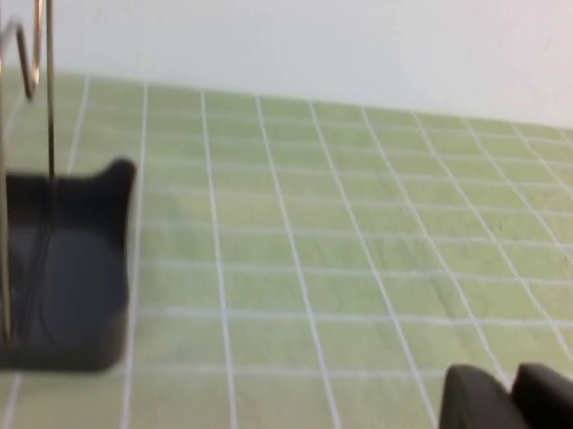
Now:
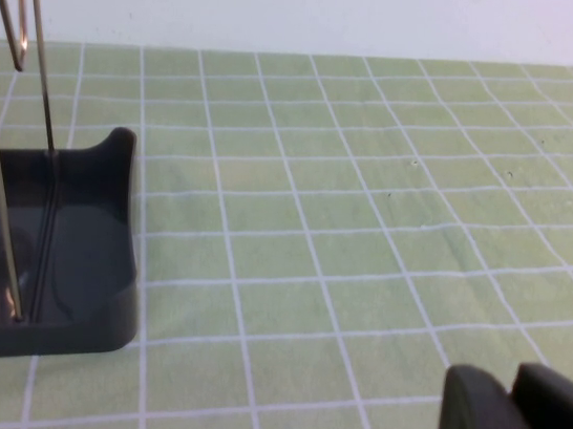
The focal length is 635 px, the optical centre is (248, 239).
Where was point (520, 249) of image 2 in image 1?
[506, 300]
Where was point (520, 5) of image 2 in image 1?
[514, 68]
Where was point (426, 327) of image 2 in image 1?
[411, 371]
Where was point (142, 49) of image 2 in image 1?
[146, 85]
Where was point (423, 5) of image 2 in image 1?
[421, 62]
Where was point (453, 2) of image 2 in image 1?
[450, 61]
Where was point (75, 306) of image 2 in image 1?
[63, 328]
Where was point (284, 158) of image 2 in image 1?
[280, 197]
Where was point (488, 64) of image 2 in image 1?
[481, 122]
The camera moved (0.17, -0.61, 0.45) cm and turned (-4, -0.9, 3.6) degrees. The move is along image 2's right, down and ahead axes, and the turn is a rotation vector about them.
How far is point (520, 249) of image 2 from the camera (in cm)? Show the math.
Same point in image 1: (506, 300)
Lens distortion: small
Corrected for the turn = (506, 300) rotated by (4, 0.9, -3.6) degrees = (519, 239)
Parallax in y = 239 - 249 = -10 px
Pixels from centre = 239 - 239 = 0 px
Depth = (focal length * move down - pixels from centre * move ahead) / parallax = (635 * (-0.61) - 0 * 0.45) / (-10) = (-387.35 - 0) / (-10) = -387.35 / (-10) = 38.7 cm
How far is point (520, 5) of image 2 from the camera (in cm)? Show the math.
Same point in image 1: (514, 68)
Lens distortion: small
Corrected for the turn = (514, 68) rotated by (4, 0.9, -3.6) degrees = (519, 1)
Parallax in y = 1 - 5 = -4 px, too small to triangulate
Depth: about 54.2 cm
